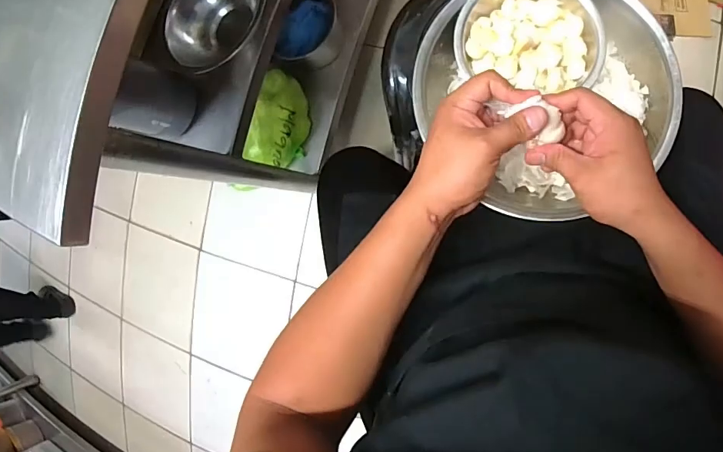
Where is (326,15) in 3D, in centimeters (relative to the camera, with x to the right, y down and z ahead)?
(-9.0, -40.3, 87.2)

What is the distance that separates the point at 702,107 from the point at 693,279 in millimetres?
306

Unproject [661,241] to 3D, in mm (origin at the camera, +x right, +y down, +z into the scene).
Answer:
(251, 16, 343)

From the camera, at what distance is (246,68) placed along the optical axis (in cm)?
63.9

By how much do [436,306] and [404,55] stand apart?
33.0cm

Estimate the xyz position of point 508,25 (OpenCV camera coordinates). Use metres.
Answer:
(0.163, -0.239, 0.507)

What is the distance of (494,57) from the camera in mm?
508

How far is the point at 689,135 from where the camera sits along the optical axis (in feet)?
1.574

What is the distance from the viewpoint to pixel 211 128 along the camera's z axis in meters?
0.643

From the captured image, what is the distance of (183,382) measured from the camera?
1269 millimetres

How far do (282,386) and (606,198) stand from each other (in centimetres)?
32.2

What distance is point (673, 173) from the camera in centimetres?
47.2

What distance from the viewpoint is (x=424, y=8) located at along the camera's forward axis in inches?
23.50

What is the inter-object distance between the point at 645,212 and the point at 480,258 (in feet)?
0.691

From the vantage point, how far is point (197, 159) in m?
0.560

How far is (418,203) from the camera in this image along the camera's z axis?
0.404 meters
